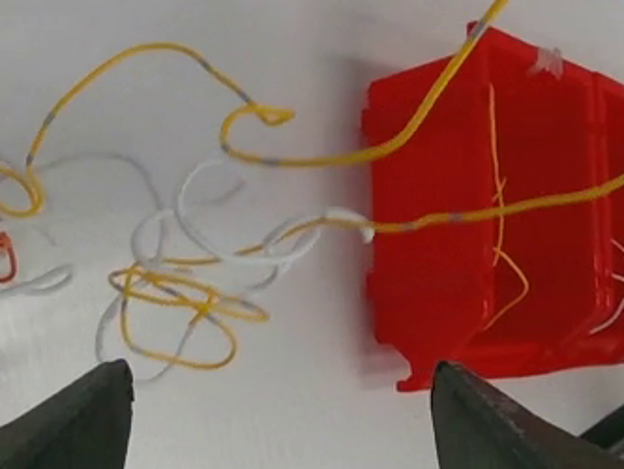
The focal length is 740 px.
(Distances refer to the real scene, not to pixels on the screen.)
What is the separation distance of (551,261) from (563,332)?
4.2 centimetres

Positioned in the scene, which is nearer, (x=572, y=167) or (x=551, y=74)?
(x=551, y=74)

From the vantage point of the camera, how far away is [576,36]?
23.69 inches

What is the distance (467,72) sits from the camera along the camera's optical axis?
363 mm

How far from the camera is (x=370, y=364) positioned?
399mm

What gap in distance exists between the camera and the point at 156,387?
0.31 m

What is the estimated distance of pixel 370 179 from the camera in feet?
1.36

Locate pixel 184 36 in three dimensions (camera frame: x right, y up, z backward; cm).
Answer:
(-5.7, 8.8, -33.6)

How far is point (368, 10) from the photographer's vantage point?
1.402 feet

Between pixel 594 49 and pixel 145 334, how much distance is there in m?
0.48

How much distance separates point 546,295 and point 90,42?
29.0 centimetres

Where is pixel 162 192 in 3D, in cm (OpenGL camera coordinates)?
(-6.5, 1.8, -31.9)

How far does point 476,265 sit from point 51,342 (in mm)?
193

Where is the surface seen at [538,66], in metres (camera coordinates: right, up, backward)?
(0.119, 0.087, -0.397)

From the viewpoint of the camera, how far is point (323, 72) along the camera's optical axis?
396mm

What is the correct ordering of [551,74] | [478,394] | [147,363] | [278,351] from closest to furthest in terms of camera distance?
[478,394] < [147,363] < [278,351] < [551,74]

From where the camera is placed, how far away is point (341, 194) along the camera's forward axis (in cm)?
39.7

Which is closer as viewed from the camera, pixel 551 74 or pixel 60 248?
pixel 60 248

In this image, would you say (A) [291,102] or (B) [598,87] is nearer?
(A) [291,102]

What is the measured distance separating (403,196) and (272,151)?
0.247 ft

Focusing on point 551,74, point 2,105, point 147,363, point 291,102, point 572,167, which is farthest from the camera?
point 572,167

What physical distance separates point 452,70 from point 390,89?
0.05m

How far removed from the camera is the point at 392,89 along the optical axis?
0.40 meters
